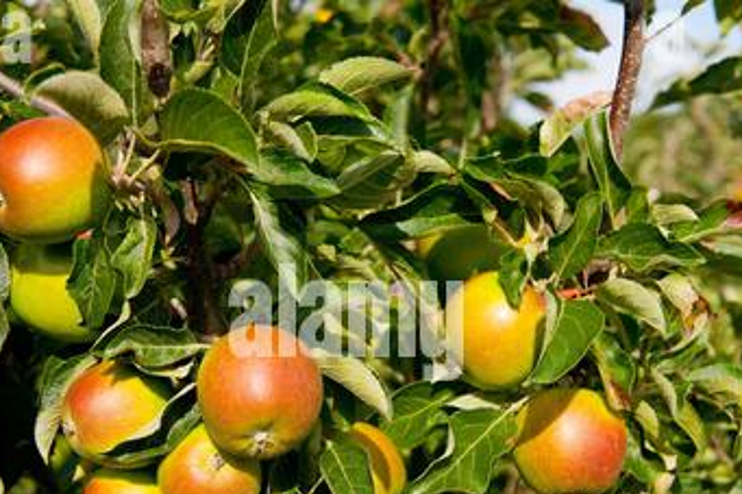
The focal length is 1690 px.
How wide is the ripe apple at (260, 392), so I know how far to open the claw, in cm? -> Somewhere near 6.8 centimeters.
